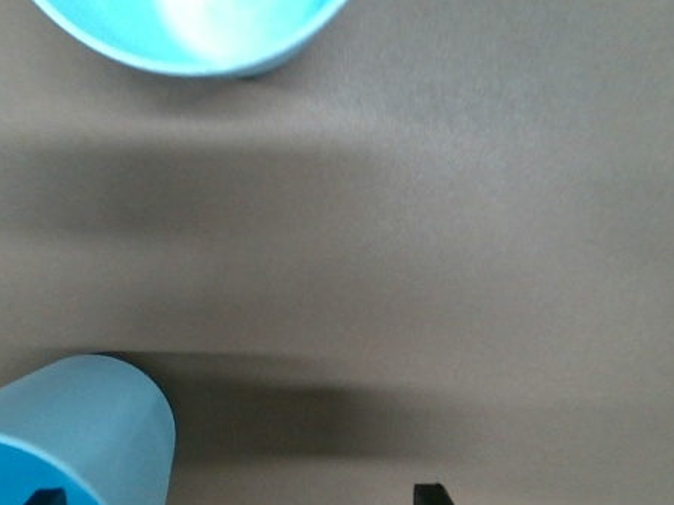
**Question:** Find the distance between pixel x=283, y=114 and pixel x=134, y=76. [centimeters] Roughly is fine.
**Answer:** 5 cm

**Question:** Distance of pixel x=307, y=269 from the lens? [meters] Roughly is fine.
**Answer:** 0.21 m

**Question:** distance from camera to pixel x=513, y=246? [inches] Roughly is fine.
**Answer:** 8 in

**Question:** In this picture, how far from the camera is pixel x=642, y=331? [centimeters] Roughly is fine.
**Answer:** 22 cm

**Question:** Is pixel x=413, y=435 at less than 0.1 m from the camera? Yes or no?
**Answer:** no

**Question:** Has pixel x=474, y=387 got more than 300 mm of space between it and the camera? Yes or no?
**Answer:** no

